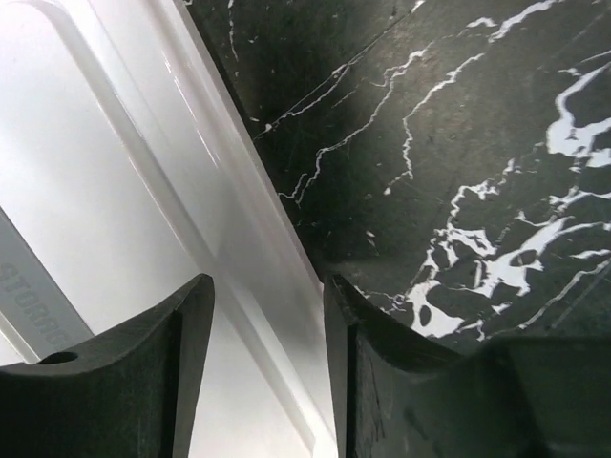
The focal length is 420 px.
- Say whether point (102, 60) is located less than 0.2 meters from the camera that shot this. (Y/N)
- Y
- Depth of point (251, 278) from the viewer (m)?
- 0.167 meters
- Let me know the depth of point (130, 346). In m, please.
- 0.078 meters
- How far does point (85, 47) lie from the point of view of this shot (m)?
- 0.124 meters
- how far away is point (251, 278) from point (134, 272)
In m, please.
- 0.045 meters
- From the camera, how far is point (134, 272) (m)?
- 0.153 meters
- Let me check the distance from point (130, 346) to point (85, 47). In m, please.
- 0.097 meters
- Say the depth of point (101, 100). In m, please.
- 0.129 meters
